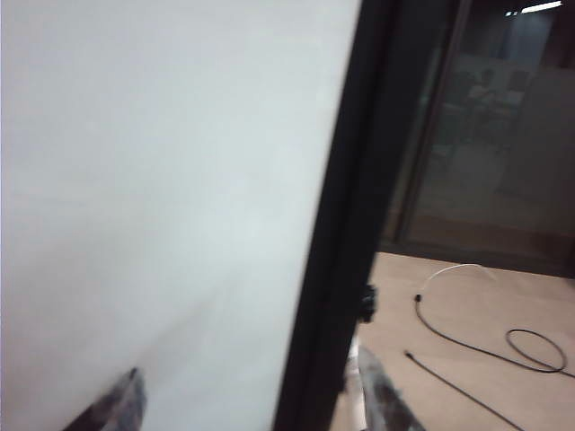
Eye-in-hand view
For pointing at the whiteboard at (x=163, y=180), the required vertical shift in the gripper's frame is down.
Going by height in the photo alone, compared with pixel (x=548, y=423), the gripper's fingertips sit higher.
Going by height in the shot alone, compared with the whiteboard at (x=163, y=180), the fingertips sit lower.
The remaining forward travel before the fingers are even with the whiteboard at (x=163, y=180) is 14 centimeters.
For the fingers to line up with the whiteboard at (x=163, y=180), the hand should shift 7 centimeters left.
